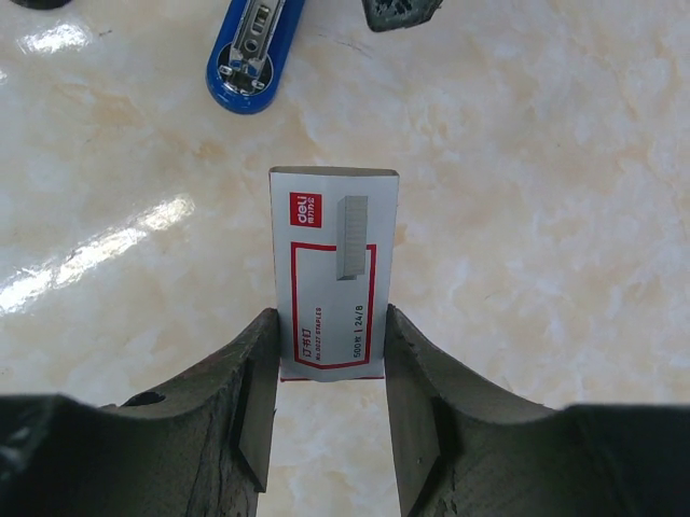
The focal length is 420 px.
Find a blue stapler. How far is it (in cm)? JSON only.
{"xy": [248, 58], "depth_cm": 19.6}
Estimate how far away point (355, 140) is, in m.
0.246
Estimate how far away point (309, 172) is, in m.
0.124
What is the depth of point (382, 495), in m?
0.256
